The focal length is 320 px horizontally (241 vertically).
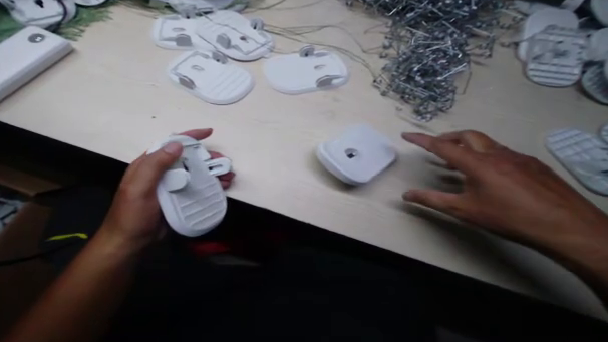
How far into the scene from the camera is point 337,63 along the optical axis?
1.487ft

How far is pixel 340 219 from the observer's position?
15.89 inches

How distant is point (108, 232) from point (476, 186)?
31.5 centimetres

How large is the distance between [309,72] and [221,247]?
2.398ft

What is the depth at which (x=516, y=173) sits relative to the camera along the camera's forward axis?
29.2cm

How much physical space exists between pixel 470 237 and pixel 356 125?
0.711ft

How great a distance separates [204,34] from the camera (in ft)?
1.35

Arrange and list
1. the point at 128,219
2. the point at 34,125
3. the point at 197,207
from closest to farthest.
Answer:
1. the point at 128,219
2. the point at 197,207
3. the point at 34,125

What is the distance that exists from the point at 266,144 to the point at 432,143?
18.6cm

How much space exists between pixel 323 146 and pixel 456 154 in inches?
5.05

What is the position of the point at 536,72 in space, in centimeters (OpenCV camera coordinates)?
(35.7, -20.6, 51.8)

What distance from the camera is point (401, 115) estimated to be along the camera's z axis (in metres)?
0.46

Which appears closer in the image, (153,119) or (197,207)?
(197,207)

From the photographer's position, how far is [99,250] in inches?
10.35

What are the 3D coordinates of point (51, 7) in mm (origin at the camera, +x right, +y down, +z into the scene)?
(-361, -305, 360)

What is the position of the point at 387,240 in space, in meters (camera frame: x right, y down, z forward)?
(0.091, 0.100, 0.411)

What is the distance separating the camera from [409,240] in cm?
41.7

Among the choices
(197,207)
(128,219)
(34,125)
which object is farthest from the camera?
(34,125)

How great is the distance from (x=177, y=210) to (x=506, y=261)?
0.38 meters

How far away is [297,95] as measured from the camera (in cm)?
43.0

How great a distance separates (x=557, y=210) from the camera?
276 mm
